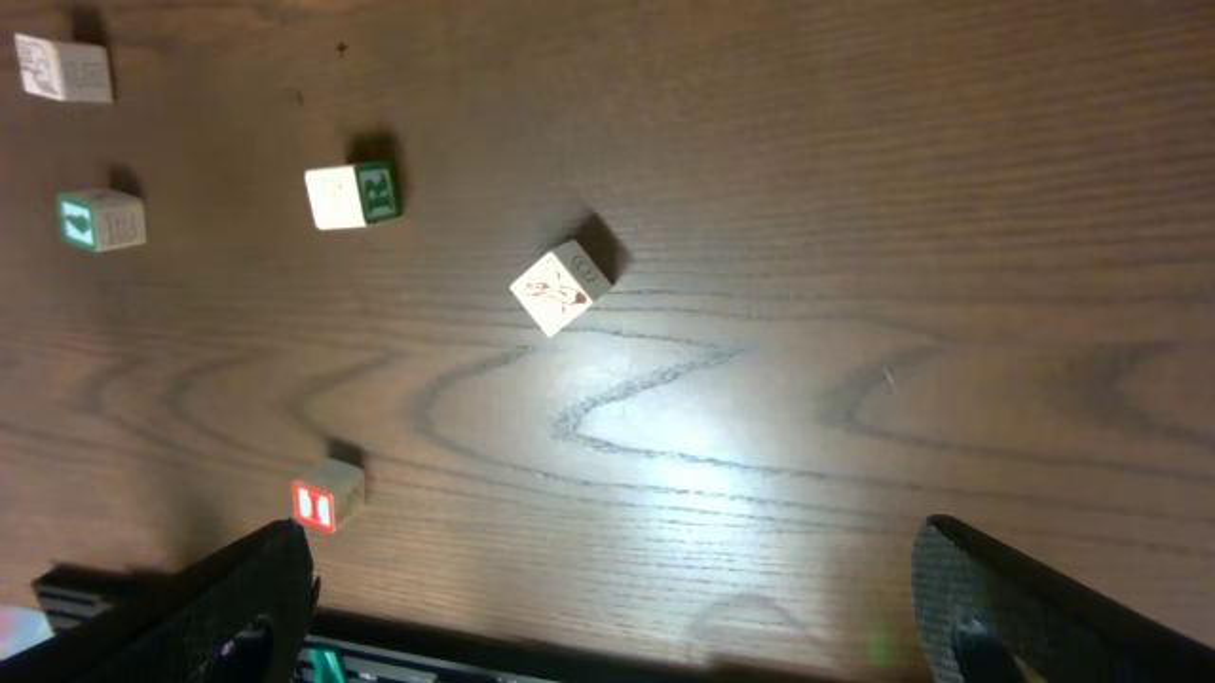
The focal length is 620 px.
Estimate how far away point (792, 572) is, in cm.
32.0
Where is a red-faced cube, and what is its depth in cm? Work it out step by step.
Position in the image: (327, 492)
Endpoints: (328, 460), (328, 532)
Size in pixels = 532 - 460 = 72 px
True size ~ 4.5 cm
Distance = focal length * true size / size in pixels = 620 * 4.5 / 72 = 38.8 cm
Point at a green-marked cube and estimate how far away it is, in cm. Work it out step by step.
Position in the image: (352, 190)
Endpoints: (310, 201), (397, 190)
Size in pixels = sqrt((397 - 310)**2 + (201 - 190)**2) = 88 px
True size ~ 4.2 cm
Distance = focal length * true size / size in pixels = 620 * 4.2 / 88 = 29.6 cm
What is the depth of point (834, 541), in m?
0.307
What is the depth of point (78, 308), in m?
0.437
